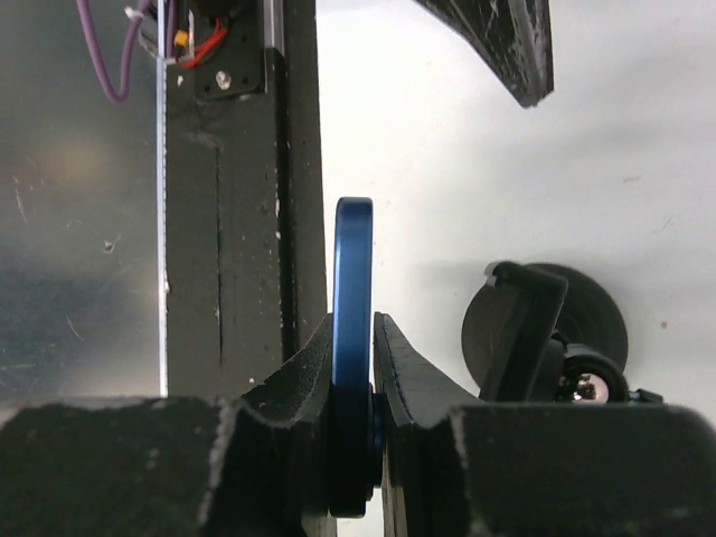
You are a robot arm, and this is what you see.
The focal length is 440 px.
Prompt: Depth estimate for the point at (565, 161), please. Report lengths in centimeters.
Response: 32.4 centimeters

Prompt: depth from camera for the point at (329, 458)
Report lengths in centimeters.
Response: 9.0 centimeters

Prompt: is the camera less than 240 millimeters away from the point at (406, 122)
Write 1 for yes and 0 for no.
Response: 0

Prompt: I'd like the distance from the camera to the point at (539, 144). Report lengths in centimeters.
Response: 33.0 centimeters

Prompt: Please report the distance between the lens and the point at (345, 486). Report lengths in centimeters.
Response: 9.4 centimeters

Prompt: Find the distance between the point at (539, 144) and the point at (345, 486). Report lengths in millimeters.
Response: 309 millimeters

